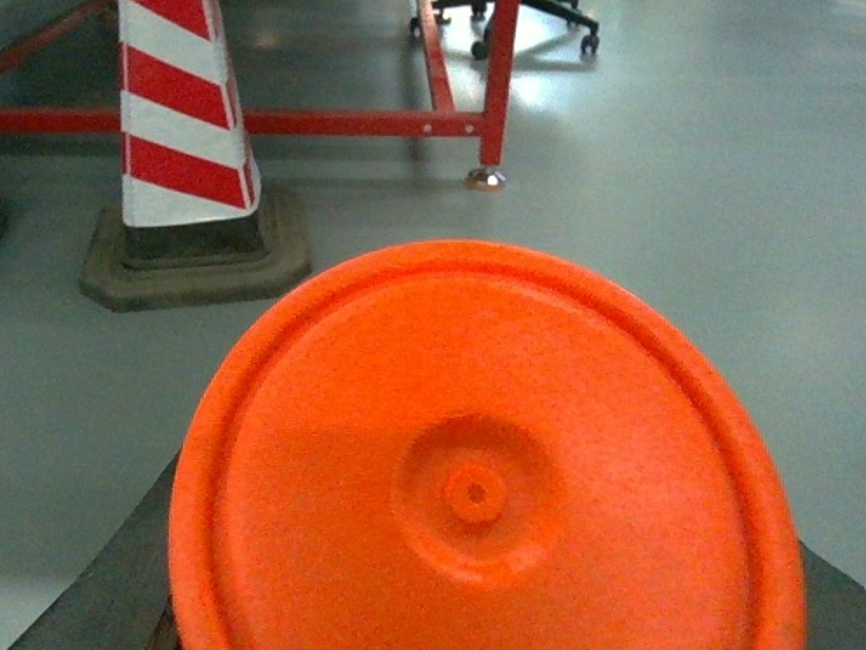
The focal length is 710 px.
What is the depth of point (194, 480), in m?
0.067
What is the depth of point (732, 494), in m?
0.064
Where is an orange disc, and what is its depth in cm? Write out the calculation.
Position in the image: (459, 448)
Endpoints: (185, 446), (762, 446)
Span in the image = 762 − 185 = 577 px
Actual span ≈ 5.4 cm
Distance = focal length × actual span ÷ span in the image = 710 × 5.4 ÷ 577 = 6.6 cm
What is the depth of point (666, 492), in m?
0.065
